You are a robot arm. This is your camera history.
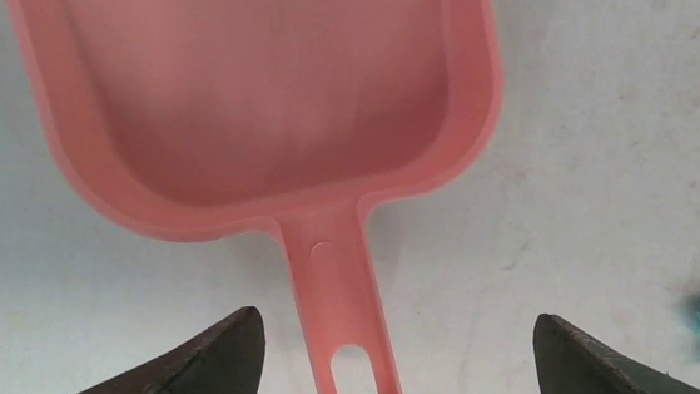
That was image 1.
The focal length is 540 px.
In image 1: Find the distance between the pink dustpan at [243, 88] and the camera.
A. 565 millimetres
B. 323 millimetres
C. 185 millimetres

C

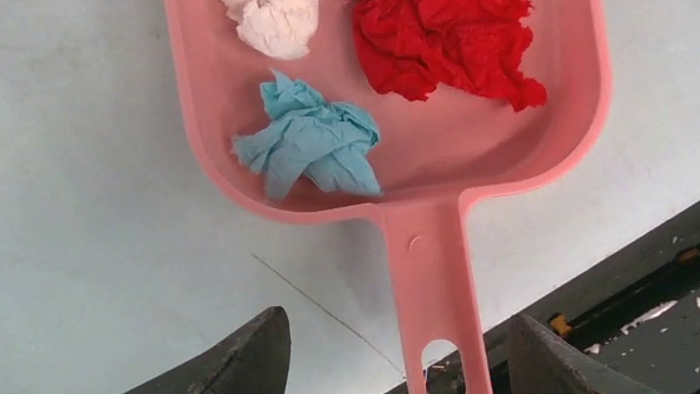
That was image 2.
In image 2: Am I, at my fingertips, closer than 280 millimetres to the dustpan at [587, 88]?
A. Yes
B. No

A

